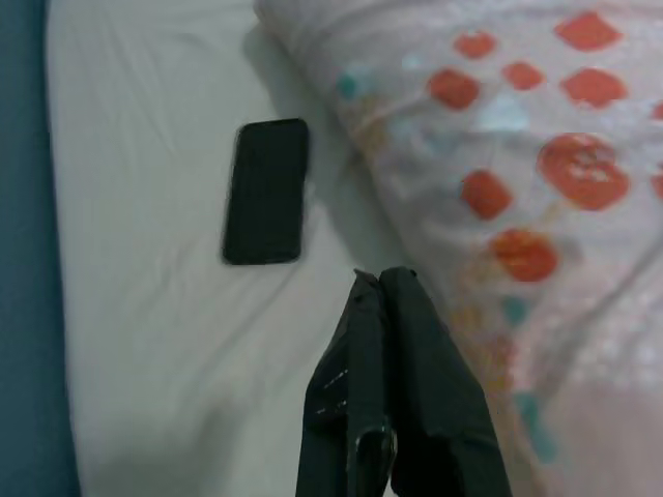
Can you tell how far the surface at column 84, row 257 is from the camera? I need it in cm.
about 42.3cm

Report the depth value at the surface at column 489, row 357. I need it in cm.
about 23.4cm

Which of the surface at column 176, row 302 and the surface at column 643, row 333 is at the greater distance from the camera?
the surface at column 176, row 302

